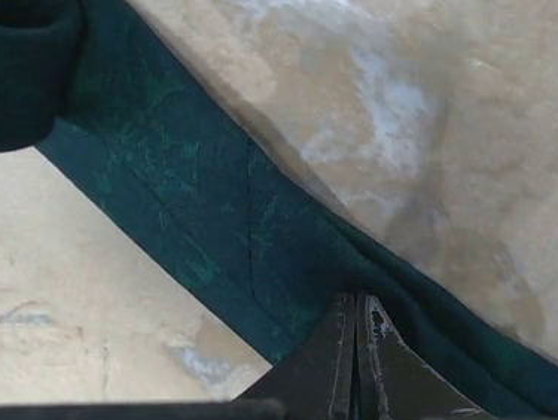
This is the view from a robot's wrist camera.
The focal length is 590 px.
Range to point x=94, y=398? Answer in a sentence.
Point x=94, y=398 sits about 8.3 inches away.
In terms of distance to the camera, which is greater: point x=481, y=294 or point x=274, y=395? Answer in a sentence.
Point x=481, y=294 is the more distant one.
Is point x=244, y=206 further back in the scene than point x=484, y=29?
Yes.
Length of the straight line joining point x=244, y=206 and point x=520, y=389? Tell me briefly.
Somewhere around 3.3 inches.
Looking at this photo, what's the depth of point x=448, y=82? Answer in a sentence.
It's roughly 5.1 inches from the lens.
